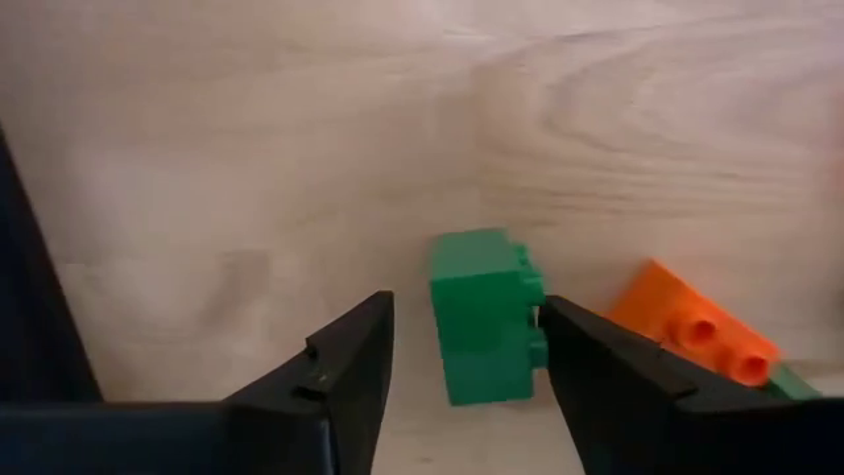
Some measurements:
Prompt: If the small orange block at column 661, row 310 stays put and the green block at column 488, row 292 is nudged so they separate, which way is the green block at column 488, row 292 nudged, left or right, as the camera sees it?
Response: Left

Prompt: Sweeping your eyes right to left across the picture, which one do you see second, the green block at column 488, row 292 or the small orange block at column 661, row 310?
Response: The green block

